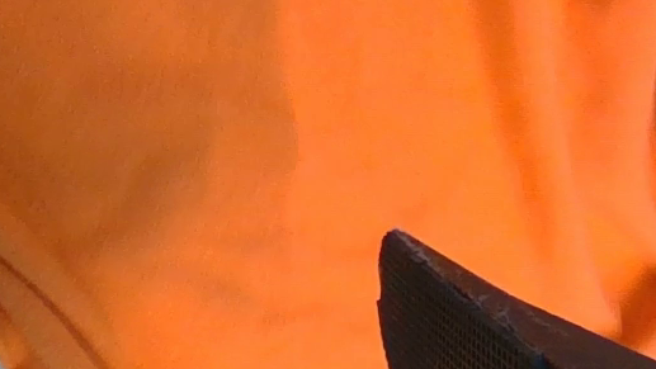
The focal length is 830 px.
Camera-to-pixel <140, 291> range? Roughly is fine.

171 millimeters

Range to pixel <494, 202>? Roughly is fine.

238 millimeters

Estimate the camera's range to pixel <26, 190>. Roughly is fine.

148 millimeters

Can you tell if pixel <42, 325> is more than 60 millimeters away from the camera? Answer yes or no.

yes

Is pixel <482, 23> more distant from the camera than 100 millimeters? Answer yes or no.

yes

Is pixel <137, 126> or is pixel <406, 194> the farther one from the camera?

pixel <406, 194>

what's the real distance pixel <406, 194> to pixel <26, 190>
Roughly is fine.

102 millimeters

